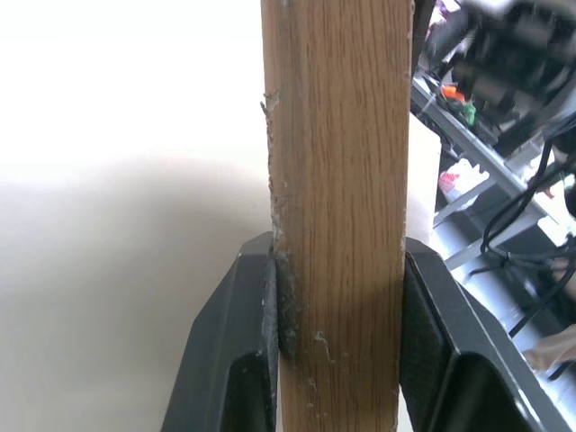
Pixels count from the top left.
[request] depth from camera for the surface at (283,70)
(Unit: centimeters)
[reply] 6.8 centimeters
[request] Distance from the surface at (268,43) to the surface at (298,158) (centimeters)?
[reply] 2.4 centimeters
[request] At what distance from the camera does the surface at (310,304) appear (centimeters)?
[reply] 7.1 centimeters
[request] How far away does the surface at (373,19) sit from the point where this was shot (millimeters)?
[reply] 65 millimeters
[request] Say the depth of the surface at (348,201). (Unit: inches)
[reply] 2.7 inches
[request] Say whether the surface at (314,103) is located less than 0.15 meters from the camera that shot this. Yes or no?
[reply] yes
